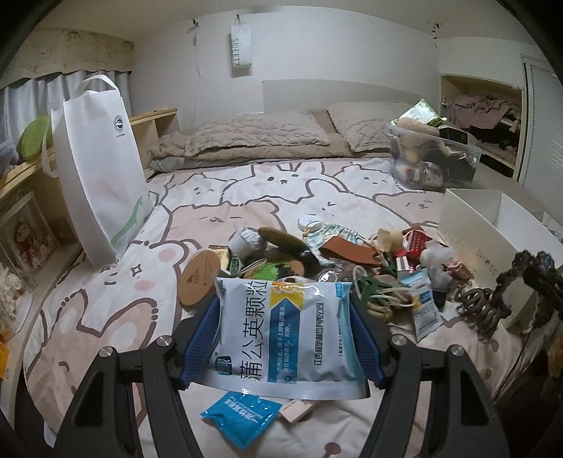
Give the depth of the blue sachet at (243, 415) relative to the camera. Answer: 162 millimeters
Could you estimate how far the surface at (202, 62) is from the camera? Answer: 920 millimeters
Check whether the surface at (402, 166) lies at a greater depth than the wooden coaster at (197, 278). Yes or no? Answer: Yes
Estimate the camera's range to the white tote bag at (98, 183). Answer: 313 millimeters
